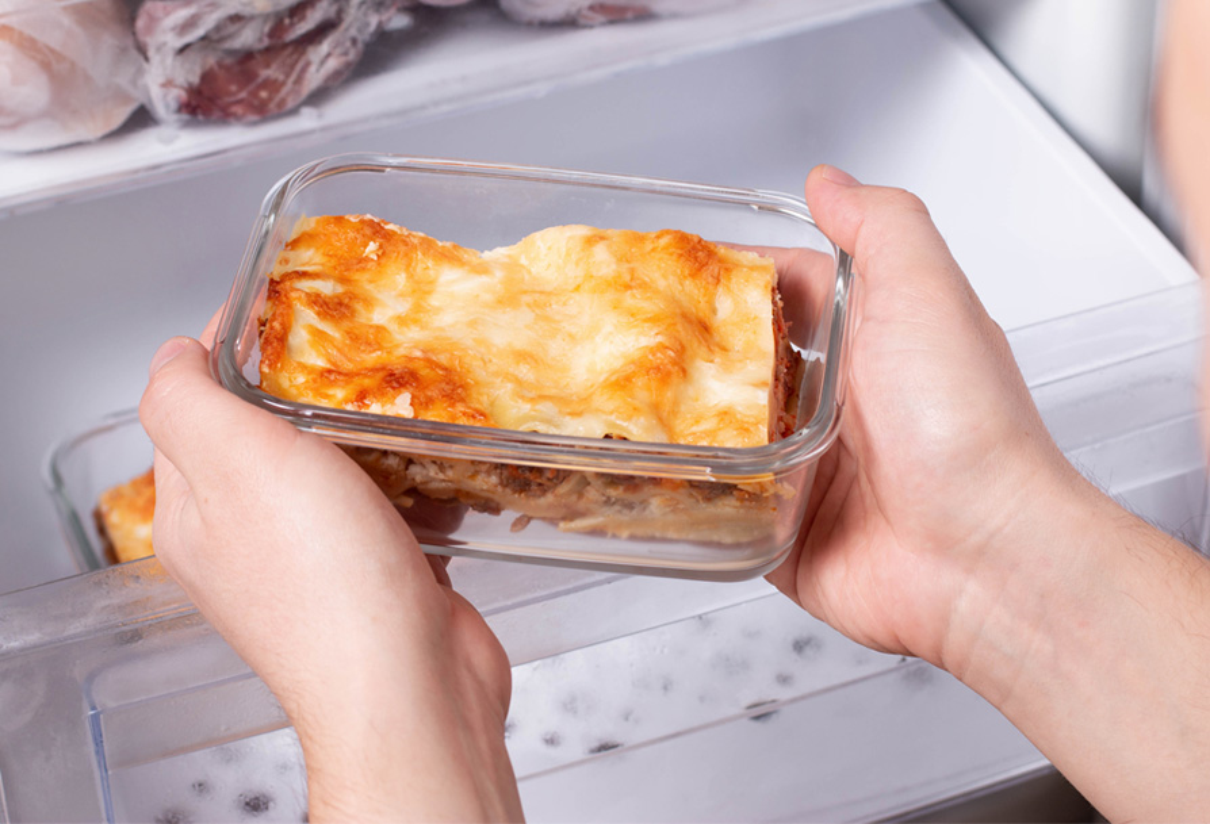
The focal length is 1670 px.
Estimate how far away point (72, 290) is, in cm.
67.3
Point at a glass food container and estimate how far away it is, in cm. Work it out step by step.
Pixel: (571, 458)
Endpoints: (247, 252), (820, 452)
Size in pixels = sqrt((820 - 247)^2 + (452 - 252)^2) = 607 px
Real size ≈ 18.5 cm
Depth = focal length * real size / size in pixels = 1670 * 18.5 / 607 = 50.9 cm
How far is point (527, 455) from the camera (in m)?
0.472
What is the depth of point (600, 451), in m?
0.471
